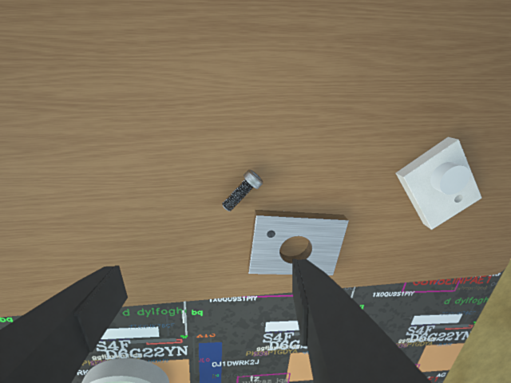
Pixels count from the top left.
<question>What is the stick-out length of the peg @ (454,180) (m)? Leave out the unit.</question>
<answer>0.010</answer>
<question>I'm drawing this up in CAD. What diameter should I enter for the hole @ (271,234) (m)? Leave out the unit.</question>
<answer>0.007</answer>
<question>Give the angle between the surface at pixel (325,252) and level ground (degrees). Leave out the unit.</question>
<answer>0</answer>
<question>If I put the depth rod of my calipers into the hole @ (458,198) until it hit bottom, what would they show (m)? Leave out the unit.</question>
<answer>0.004</answer>
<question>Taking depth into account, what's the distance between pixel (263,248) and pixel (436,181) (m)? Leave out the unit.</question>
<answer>0.148</answer>
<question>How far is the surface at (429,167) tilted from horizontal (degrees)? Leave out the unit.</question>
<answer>1</answer>
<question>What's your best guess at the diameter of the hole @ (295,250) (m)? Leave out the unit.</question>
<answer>0.029</answer>
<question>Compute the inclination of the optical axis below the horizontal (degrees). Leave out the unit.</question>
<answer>66</answer>
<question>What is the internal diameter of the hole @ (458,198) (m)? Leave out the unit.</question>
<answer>0.008</answer>
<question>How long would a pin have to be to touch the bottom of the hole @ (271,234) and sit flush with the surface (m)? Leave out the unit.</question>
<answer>0.007</answer>
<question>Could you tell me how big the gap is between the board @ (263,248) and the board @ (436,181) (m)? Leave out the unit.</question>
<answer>0.055</answer>
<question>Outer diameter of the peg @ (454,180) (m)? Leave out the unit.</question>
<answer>0.024</answer>
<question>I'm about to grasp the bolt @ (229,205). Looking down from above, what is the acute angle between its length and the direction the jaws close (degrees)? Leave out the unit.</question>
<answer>44</answer>
